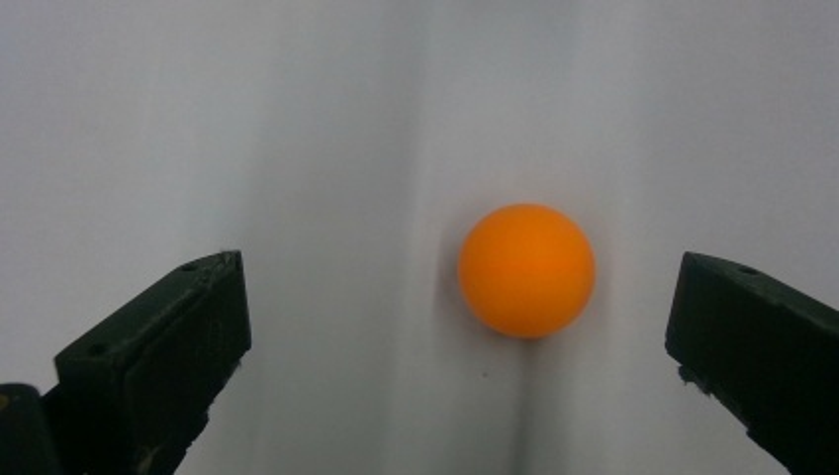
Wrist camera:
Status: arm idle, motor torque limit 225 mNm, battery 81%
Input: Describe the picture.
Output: A plain orange ball rests on a pale grey-white surface between two dark gripper fingers.
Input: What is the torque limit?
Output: 225 mNm
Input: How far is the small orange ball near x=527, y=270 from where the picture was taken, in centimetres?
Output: 11.7
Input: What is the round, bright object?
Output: An orange ball
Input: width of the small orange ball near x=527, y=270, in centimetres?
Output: 3.9
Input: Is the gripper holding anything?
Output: No, the gripper's fingers are open and empty.
